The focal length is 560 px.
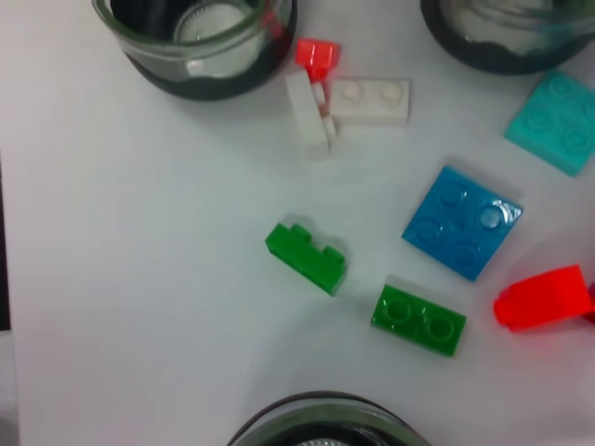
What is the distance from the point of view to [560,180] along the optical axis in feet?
0.715

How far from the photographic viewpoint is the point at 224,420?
0.676ft

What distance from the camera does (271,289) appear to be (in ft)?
0.713

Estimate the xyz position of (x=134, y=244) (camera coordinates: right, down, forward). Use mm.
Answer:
(-68, 7, 227)

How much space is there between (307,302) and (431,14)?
4.84 inches

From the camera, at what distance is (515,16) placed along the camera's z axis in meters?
0.192

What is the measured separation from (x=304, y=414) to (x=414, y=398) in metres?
0.048

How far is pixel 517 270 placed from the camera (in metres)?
0.211

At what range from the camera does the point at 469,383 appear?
7.95 inches

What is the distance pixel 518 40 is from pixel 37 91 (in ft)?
0.655

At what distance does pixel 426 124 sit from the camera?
9.02 inches

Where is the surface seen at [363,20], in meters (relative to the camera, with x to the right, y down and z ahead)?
(0.026, -0.089, 0.244)

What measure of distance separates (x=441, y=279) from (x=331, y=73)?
0.096 meters

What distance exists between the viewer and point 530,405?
0.198 meters

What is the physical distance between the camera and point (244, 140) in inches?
9.26

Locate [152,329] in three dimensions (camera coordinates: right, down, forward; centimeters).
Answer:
(-5.8, 4.0, 21.7)

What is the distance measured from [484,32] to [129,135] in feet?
0.482

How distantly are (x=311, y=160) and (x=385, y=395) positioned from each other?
96mm
